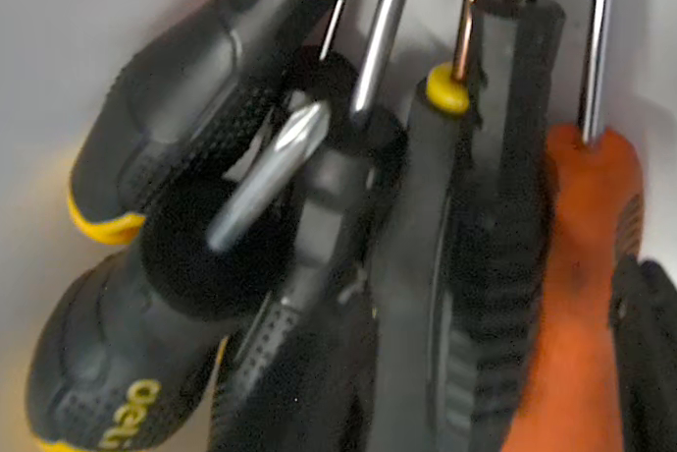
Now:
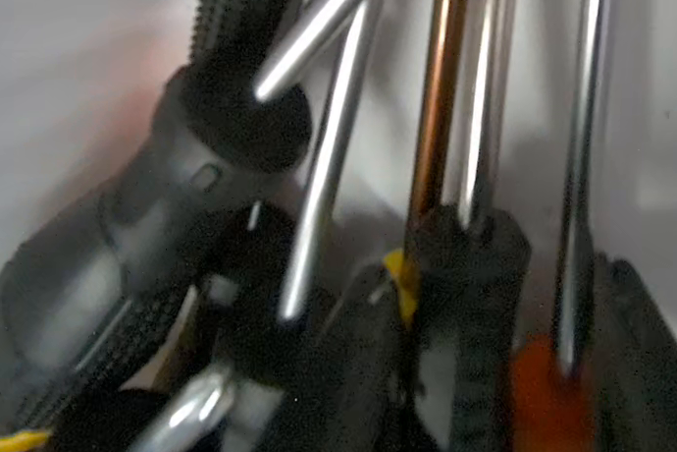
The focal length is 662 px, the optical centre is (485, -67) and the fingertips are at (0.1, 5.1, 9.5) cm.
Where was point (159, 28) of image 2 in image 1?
out of view
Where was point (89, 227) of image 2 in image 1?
[206, 21]
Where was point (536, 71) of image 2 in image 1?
out of view
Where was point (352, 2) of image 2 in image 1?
out of view
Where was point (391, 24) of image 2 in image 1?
out of view
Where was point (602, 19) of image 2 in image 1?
out of view
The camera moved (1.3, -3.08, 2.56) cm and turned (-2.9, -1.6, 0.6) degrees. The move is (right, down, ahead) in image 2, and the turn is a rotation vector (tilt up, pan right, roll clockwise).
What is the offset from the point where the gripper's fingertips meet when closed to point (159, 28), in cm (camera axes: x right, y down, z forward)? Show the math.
Match in image 1: out of view, so can't triangulate
Estimated depth ≈ 11.4 cm
Right of the camera = (x − centre x) × depth / focal length = (159 − 485) × 11.4 / 662 = -5.6 cm
Down from the camera = (y − centre y) × depth / focal length = (28 − (-67)) × 11.4 / 662 = 1.6 cm
Offset = (right, down, depth) − fingertips = (-5.6, 1.6, 11.4) − (0.1, 5.1, 9.5) = (-5.7, -3.5, 1.9) cm
Between the fingers? no
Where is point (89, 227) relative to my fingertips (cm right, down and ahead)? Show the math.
Match in image 1: (206, 21)
Lens distortion: small
Without the rotation = (206, 21) rotated by (2.9, 1.6, -0.6) degrees = (230, -11)
Disparity in y = -11 − 227 = -238 px
Pixels from centre = -11 − (-67) = 56 px
Depth = (focal length × move down − pixels from centre × move ahead) / disparity = (662 × (-3.08) − 56 × 2.56) / (-238) = (-2038.96 − 143.36) / (-238) = -2182.32 / (-238) = 9.2 cm
Right of the camera ≈ -5.5 cm
Down from the camera ≈ 3.8 cm
Offset = (right, down, depth) − fingertips = (-5.5, 3.8, 9.2) − (0.1, 5.1, 9.5) = (-5.6, -1.3, -0.3) cm
Between the fingers? no
